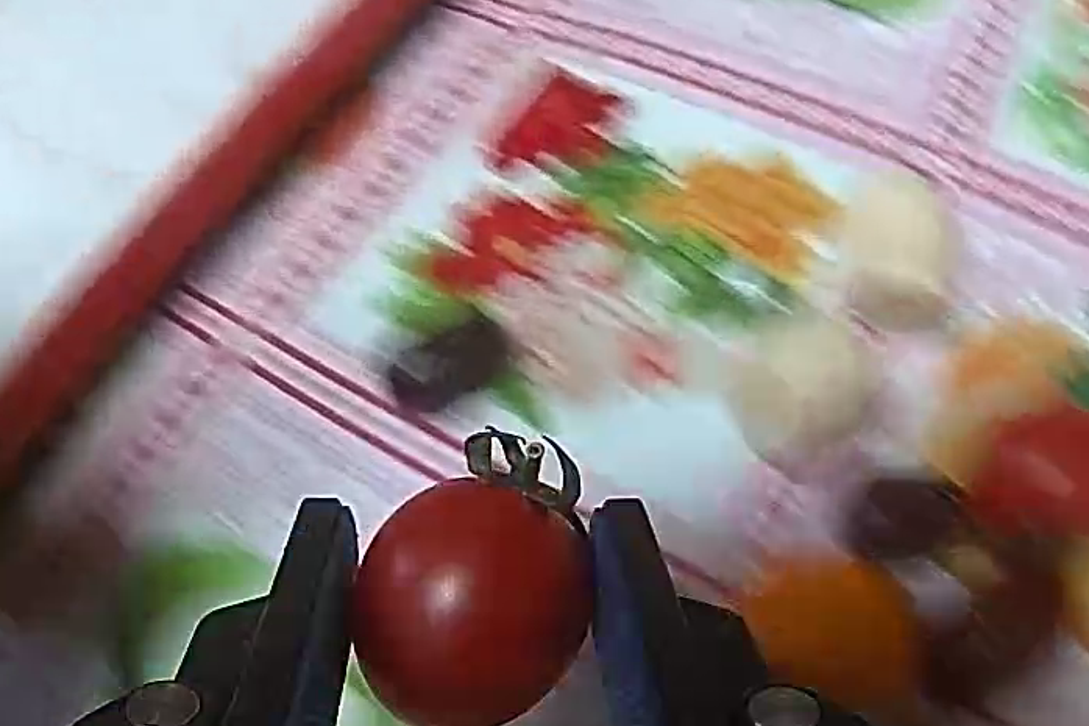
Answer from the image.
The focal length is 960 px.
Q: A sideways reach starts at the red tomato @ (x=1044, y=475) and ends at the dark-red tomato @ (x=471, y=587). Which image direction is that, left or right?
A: left
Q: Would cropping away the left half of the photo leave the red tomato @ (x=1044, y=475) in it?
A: yes
